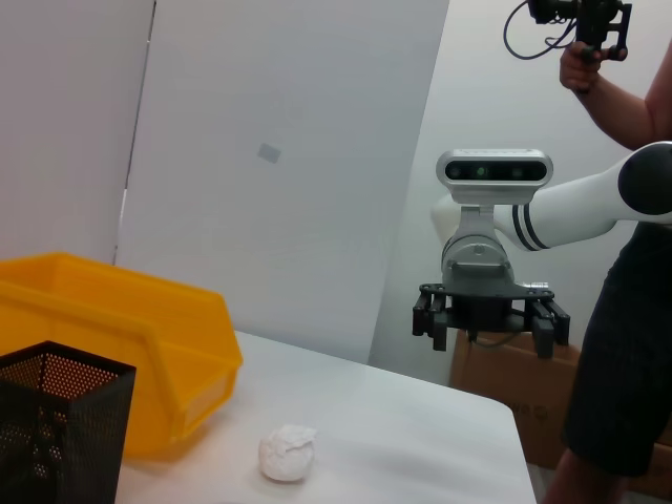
The true width of the white paper ball is five centimetres.
Seen from the camera, the pen holder lies at a depth of thirty-six centimetres.
